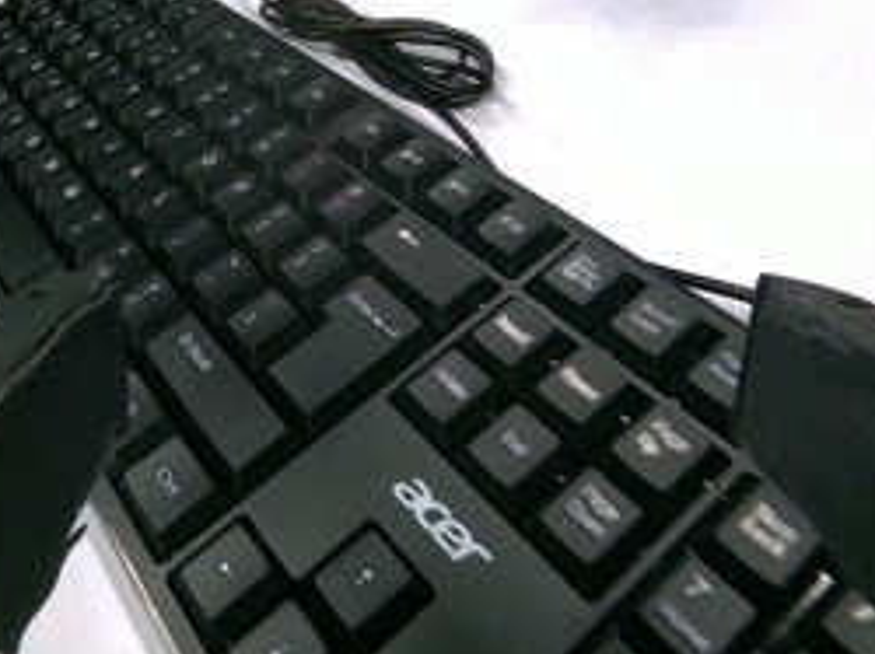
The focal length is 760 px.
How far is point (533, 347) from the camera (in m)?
0.159
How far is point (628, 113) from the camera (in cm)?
23.4
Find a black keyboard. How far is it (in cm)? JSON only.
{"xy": [432, 480], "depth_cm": 15.0}
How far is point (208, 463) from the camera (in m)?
0.166
